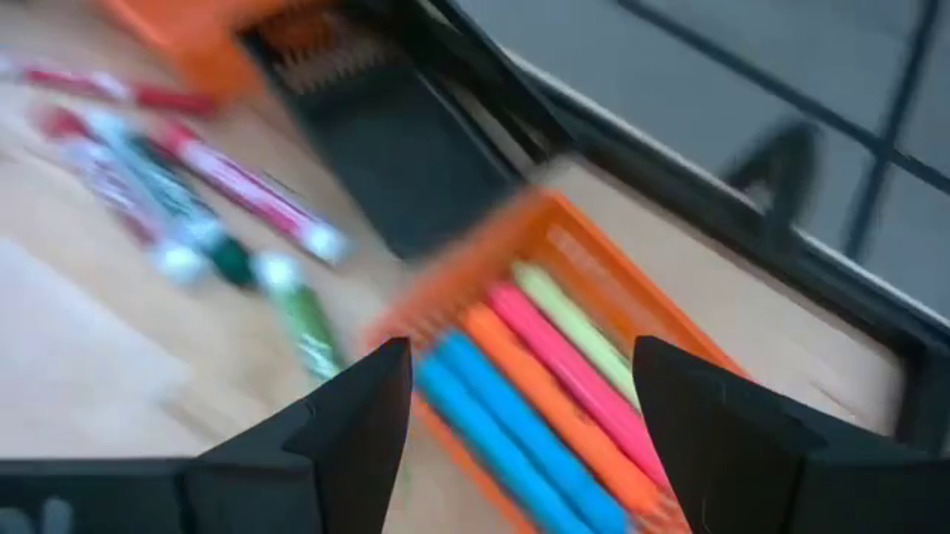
Q: In a photo editor, should I drag the pink marker at pixel (248, 190) right or left to bring it horizontally closer to the orange marker at pixel (612, 466)?
1: left
2: right
A: 2
Q: To push the pink marker at pixel (248, 190) closer to the orange marker at pixel (612, 466), which way in the camera image should the gripper shove it, right or left?
1: left
2: right
A: 2
